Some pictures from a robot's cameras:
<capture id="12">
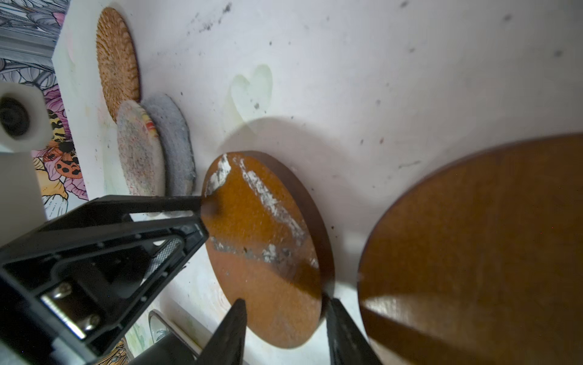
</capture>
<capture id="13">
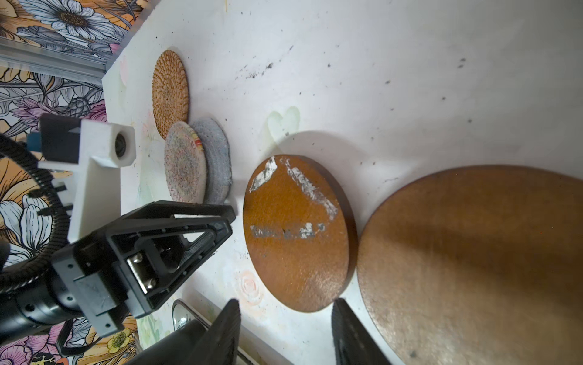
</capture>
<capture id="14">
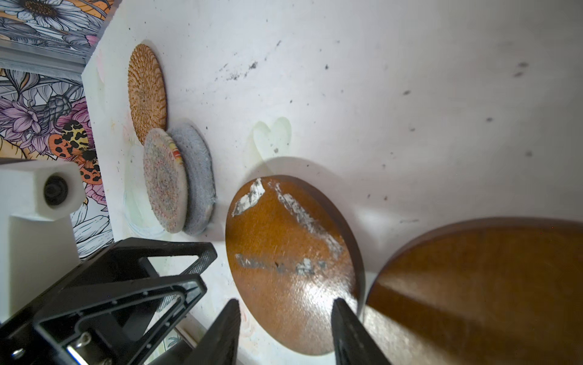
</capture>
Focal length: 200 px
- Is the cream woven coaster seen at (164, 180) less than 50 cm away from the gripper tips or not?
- Yes.
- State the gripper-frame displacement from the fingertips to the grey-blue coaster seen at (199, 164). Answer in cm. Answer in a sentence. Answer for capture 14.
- The move is 7.6 cm left, 2.6 cm up and 11.5 cm forward.
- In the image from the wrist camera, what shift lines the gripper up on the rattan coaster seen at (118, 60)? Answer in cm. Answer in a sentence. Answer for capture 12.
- Move the gripper 16.8 cm left and 10.7 cm up.
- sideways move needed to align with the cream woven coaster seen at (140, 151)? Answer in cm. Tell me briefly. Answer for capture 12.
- Maybe 14.0 cm left.
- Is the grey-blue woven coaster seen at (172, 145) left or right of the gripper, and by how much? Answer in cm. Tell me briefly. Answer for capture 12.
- Close to 9.4 cm left.
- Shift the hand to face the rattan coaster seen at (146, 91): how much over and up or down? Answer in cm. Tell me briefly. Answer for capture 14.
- Roughly 15.8 cm left and 7.9 cm up.
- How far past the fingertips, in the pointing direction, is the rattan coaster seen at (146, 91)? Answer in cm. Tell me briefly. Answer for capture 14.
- Around 20.1 cm to go.
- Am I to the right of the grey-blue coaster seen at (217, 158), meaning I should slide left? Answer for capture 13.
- Yes.
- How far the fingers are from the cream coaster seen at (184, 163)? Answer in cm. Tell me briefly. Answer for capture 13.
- Looks like 21.7 cm.
